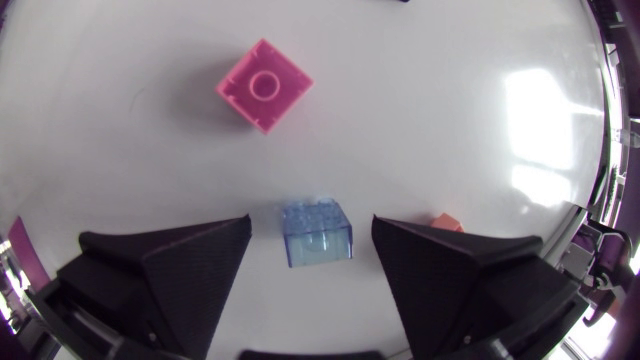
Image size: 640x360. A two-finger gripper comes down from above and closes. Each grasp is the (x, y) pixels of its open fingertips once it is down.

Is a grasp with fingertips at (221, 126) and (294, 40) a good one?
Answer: Yes

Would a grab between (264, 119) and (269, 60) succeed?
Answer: No

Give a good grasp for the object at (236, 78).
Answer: [[228, 57], [307, 125]]

